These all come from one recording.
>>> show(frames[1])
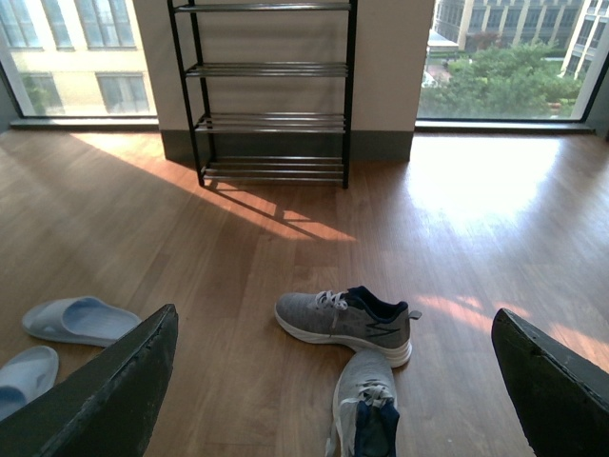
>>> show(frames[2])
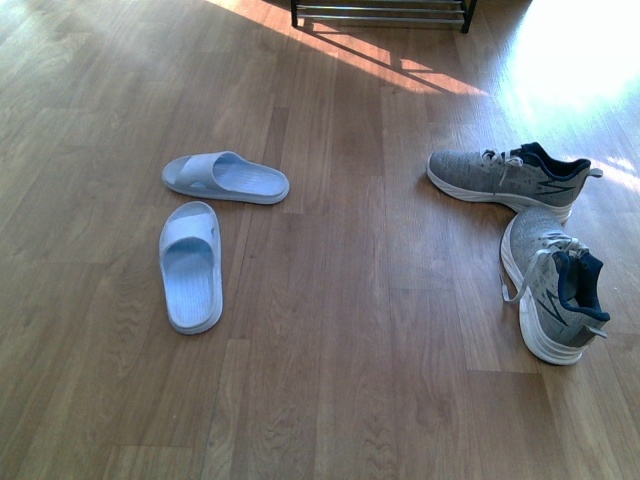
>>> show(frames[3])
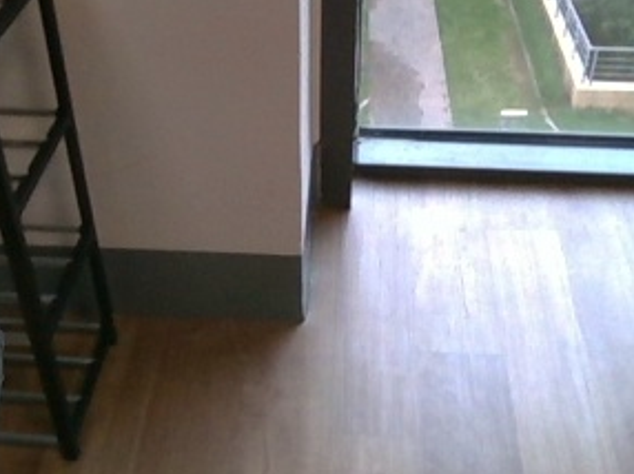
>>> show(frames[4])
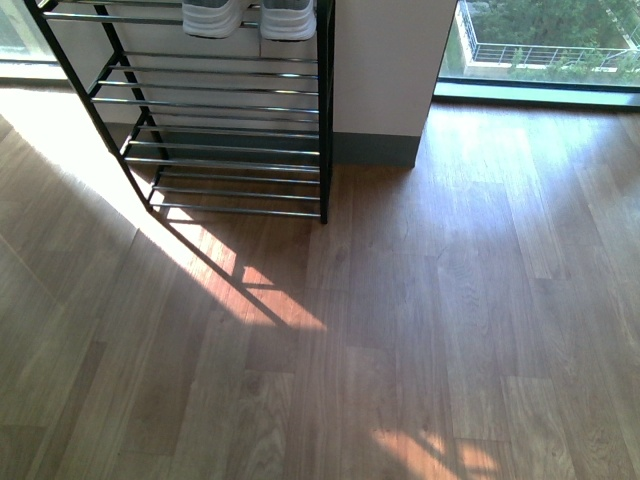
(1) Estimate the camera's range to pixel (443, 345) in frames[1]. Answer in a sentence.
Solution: The distance from the camera to pixel (443, 345) in frames[1] is 693 millimetres.
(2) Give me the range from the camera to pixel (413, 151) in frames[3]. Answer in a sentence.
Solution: Pixel (413, 151) in frames[3] appears at a camera distance of 1403 millimetres.
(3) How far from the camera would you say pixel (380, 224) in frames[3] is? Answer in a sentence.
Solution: The photo places pixel (380, 224) in frames[3] at a depth of 1330 millimetres.
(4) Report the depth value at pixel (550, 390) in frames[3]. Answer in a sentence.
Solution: Pixel (550, 390) in frames[3] appears at a camera distance of 1077 millimetres.
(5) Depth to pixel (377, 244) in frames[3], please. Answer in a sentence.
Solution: The distance between the lens and pixel (377, 244) in frames[3] is 1292 millimetres.
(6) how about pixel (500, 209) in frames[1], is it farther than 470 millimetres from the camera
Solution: Yes
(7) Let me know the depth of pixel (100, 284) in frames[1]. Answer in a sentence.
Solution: The distance between the lens and pixel (100, 284) in frames[1] is 835 millimetres.
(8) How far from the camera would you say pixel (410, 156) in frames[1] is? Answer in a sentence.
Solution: From the lens, pixel (410, 156) in frames[1] is about 1426 millimetres away.
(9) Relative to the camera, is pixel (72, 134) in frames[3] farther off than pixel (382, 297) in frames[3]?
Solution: No
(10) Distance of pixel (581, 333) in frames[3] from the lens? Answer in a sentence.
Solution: From the lens, pixel (581, 333) in frames[3] is about 1155 millimetres away.
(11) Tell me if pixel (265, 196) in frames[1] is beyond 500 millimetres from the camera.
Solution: Yes
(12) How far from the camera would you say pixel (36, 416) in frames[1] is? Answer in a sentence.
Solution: Pixel (36, 416) in frames[1] sits 60 millimetres from the camera.
